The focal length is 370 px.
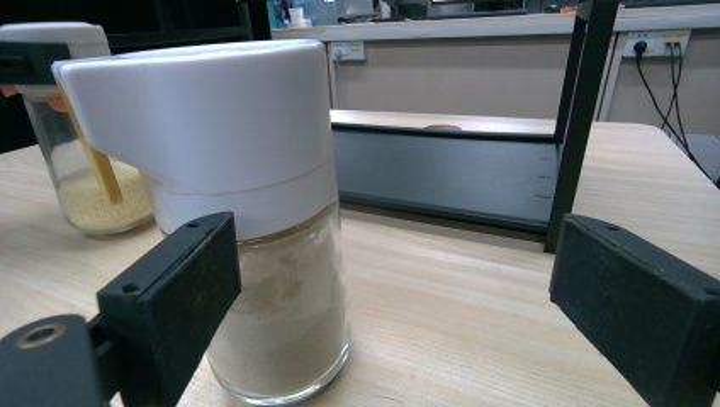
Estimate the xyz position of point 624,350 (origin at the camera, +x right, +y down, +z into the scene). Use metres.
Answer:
(0.056, 0.031, 0.078)

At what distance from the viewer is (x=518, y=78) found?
4.741 ft

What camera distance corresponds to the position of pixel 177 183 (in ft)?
0.379

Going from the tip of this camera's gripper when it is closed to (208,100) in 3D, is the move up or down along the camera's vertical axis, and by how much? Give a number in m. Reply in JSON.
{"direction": "up", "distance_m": 0.035}

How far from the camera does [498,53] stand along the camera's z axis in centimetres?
143.5

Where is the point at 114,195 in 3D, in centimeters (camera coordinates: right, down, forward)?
(-21.4, -0.7, 32.0)

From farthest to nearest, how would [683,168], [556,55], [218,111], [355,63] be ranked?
[355,63]
[556,55]
[683,168]
[218,111]

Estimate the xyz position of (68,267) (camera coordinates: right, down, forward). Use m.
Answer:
(-0.236, 0.052, 0.297)

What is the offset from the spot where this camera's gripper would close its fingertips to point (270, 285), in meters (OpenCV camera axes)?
(-0.043, 0.025, 0.029)

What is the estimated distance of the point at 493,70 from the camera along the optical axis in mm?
1472

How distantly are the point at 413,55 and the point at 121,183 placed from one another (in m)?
1.470

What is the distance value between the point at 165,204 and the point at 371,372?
0.132 meters

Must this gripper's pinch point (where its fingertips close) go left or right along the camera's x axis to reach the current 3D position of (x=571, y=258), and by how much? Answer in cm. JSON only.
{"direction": "right", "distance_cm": 4.4}

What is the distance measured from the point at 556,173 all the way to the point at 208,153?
371mm

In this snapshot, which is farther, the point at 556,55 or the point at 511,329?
the point at 556,55

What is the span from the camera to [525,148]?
0.465 m

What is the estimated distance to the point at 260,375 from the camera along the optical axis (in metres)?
0.163

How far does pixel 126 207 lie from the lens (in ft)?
1.089

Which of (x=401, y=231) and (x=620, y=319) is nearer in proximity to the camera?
(x=620, y=319)

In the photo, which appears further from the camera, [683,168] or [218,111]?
[683,168]

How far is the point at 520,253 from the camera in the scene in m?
0.282

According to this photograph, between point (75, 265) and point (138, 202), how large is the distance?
7.0 centimetres

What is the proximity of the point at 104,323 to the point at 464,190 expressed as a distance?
33.4 centimetres

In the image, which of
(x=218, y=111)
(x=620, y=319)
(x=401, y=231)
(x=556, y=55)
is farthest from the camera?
(x=556, y=55)

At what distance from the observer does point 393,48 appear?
1.610 m

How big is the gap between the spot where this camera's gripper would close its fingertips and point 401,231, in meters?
0.210

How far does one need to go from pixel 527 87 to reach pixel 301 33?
1021mm
